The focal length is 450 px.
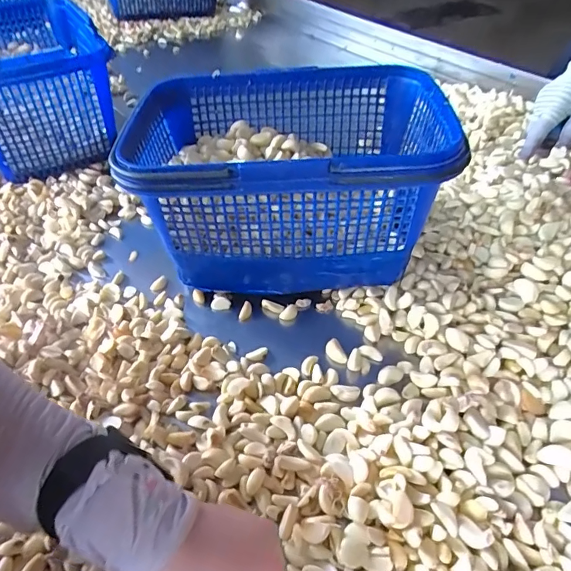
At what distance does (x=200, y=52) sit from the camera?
3.993 feet

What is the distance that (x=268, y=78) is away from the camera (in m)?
0.574

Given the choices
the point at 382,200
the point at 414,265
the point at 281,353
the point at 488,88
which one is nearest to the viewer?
the point at 382,200

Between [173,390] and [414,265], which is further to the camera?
[414,265]

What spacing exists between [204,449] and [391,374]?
0.641 ft

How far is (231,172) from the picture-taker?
1.329 ft

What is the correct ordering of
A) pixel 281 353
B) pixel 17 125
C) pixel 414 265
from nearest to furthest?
pixel 281 353, pixel 414 265, pixel 17 125

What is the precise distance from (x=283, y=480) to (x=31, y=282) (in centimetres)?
39.6

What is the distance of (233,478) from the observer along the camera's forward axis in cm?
37.5

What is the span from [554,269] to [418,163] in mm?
231

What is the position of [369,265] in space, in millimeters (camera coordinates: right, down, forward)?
(89, -21, 496)

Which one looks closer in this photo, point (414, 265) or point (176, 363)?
point (176, 363)

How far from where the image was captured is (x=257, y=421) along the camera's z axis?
417 mm

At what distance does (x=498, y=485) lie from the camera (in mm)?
369

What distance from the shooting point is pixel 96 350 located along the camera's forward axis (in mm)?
484

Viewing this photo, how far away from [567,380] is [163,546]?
38.5 cm

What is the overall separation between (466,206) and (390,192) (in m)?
0.232

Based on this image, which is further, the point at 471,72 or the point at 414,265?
the point at 471,72

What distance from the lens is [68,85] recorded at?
0.622m

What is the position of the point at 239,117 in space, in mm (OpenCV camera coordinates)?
(-61, -221, 606)

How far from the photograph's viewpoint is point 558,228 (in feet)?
1.806

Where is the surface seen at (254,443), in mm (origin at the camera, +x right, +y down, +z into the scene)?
(-28, 142, 401)

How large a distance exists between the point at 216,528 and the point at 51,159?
2.009ft
